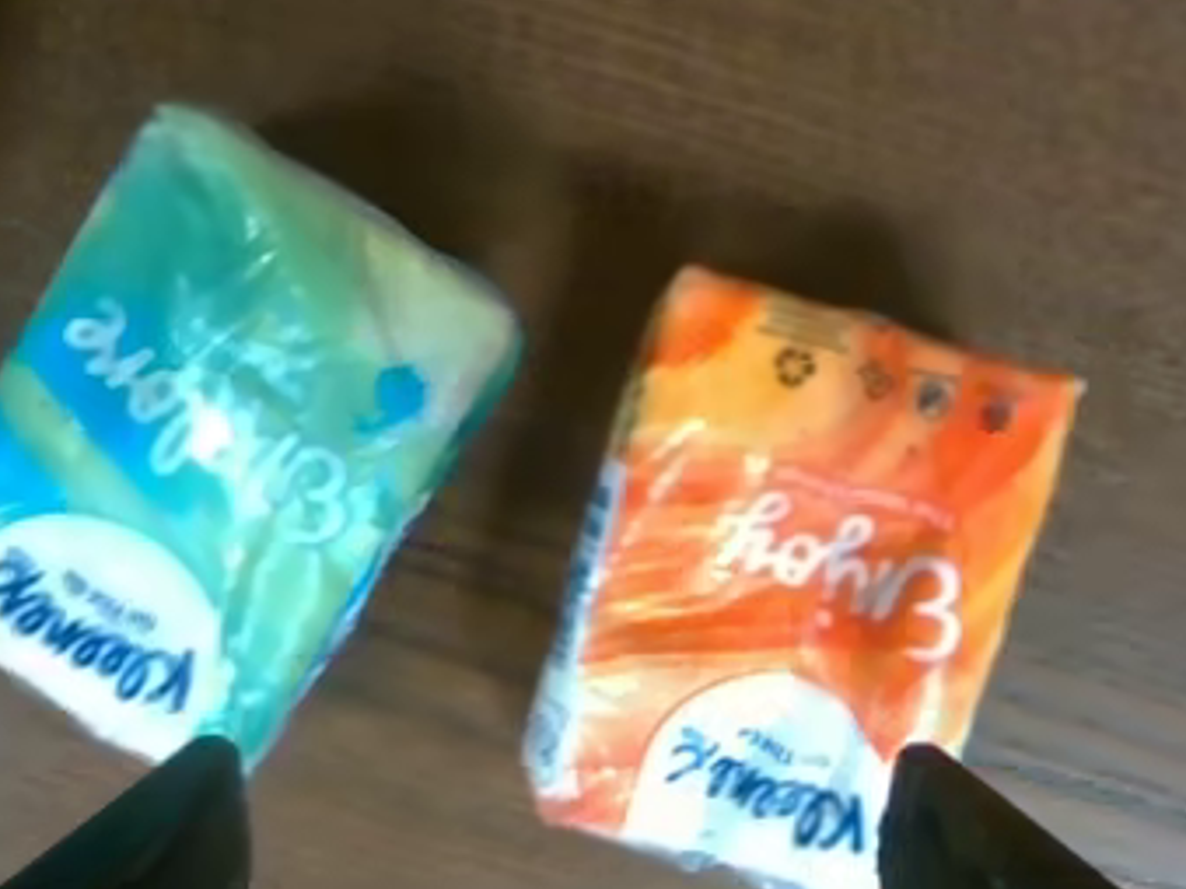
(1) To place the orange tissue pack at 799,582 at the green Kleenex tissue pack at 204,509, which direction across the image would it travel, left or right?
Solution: left
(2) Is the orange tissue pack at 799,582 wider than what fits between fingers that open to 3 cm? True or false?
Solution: true
